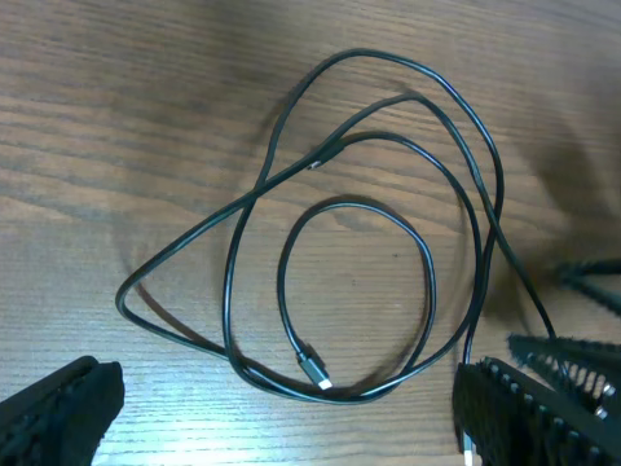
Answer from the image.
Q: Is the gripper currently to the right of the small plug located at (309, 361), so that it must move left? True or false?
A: False.
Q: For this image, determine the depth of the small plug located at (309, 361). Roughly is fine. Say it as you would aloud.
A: Eleven inches.
